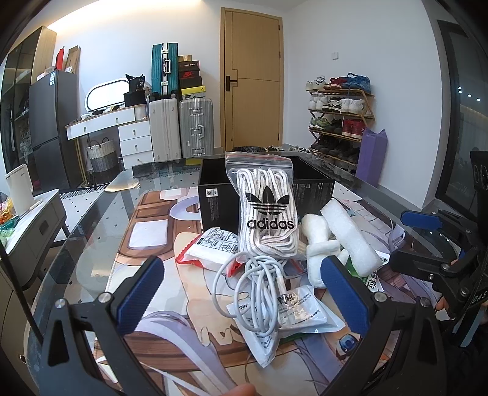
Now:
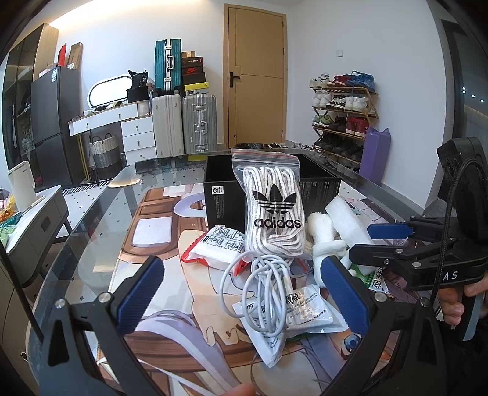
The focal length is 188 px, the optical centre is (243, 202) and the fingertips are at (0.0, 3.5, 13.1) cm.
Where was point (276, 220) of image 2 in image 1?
[269, 221]
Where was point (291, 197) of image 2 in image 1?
[284, 199]
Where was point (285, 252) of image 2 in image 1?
[278, 253]
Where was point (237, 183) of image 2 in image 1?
[230, 185]
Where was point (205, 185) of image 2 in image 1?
[199, 188]
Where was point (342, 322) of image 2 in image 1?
[337, 322]
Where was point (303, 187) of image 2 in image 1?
[297, 188]
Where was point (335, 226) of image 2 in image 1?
[330, 227]
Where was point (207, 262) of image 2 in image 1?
[202, 264]
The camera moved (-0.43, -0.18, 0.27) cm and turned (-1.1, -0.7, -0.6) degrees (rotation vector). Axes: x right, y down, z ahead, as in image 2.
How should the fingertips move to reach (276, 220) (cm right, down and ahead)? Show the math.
In image 1: (269, 221)
Lens distortion: small
With the camera's turn undone = (269, 221) rotated by (1.1, 0.7, 0.6) degrees = (271, 218)
Parallax in x = 271 - 276 = -5 px, too small to triangulate
Estimated depth ~ 16.9 cm
Right of the camera = (x - centre x) * depth / focal length = (276 - 243) * 16.9 / 188 = 3.0 cm
Down from the camera = (y - centre y) * depth / focal length = (220 - 202) * 16.9 / 188 = 1.6 cm
Offset = (right, down, depth) - fingertips = (3.0, 1.6, 16.9) - (0.0, 3.5, 13.1) = (3.0, -1.9, 3.8) cm
If I closed now, would that point be between the fingertips? no
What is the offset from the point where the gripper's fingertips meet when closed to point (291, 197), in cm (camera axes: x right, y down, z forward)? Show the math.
In image 1: (284, 199)
Lens distortion: small
With the camera's turn undone = (284, 199) rotated by (1.1, 0.7, 0.6) degrees = (286, 196)
Parallax in x = 286 - 291 = -5 px, too small to triangulate
Estimated depth ~ 18.1 cm
Right of the camera ~ 4.8 cm
Down from the camera ~ -0.5 cm
Offset = (right, down, depth) - fingertips = (4.8, -0.5, 18.1) - (0.0, 3.5, 13.1) = (4.8, -4.0, 5.0) cm
If I closed now, would that point be between the fingertips? no
